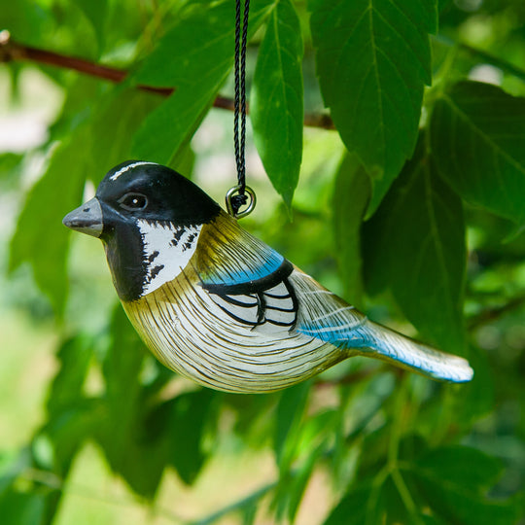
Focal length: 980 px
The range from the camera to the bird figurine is 22 centimeters.
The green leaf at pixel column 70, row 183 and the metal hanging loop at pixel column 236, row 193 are 12 centimeters apart.
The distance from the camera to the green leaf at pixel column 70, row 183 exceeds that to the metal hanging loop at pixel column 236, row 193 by 10 centimeters.
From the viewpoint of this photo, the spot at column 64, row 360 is 42 centimeters away.
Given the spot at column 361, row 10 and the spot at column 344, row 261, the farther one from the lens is the spot at column 344, row 261.
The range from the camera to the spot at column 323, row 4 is 23 centimeters.
